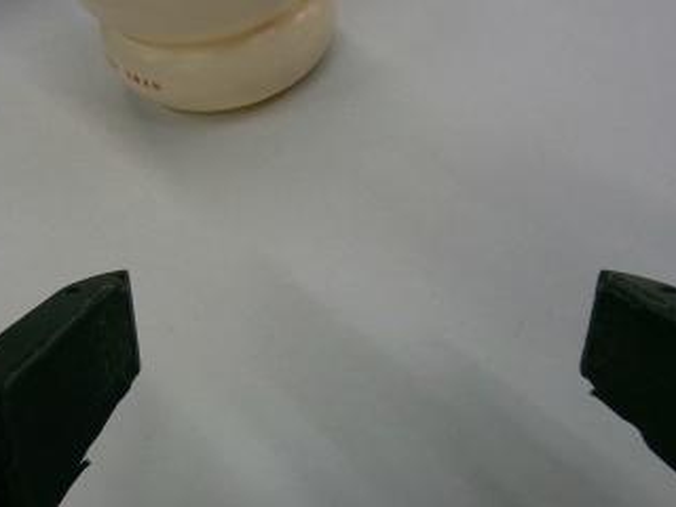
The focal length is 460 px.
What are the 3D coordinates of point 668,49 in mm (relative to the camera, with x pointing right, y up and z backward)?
(140, 86, -200)

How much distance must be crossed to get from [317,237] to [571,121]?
110mm

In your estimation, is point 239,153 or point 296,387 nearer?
point 296,387

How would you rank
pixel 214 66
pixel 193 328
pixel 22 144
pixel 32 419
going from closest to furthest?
pixel 32 419, pixel 193 328, pixel 214 66, pixel 22 144

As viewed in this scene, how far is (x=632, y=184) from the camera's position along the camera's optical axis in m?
0.164

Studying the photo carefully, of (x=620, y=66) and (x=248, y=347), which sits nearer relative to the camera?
(x=248, y=347)

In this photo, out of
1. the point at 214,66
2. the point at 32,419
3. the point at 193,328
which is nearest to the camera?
the point at 32,419

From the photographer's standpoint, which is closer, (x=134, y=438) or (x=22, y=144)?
(x=134, y=438)

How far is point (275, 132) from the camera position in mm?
186

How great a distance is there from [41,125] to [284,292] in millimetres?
142

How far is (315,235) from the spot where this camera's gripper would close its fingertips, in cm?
4.9

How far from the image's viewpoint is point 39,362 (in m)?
0.062

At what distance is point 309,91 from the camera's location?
19.8 centimetres

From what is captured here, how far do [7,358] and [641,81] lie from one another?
0.229 meters

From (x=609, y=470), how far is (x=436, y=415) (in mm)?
43

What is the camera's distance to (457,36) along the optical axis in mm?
212

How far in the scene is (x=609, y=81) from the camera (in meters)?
0.192

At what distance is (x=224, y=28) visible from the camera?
15.8 centimetres

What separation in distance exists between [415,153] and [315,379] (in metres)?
0.094

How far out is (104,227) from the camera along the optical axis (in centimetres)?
16.5

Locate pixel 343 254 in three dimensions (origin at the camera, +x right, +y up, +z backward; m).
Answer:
(0.002, 0.000, -0.154)

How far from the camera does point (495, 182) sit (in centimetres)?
16.7

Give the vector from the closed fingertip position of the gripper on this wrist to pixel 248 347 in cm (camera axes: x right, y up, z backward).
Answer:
(-3.1, -2.2, -2.6)

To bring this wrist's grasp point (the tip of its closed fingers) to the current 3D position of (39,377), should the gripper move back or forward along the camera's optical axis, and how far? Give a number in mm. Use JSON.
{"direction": "back", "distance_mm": 51}

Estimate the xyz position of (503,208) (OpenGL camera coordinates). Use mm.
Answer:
(57, 16, -161)

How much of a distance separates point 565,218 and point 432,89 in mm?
77

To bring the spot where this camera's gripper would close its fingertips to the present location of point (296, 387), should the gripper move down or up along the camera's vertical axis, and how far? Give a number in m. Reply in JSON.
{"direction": "down", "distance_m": 0.032}
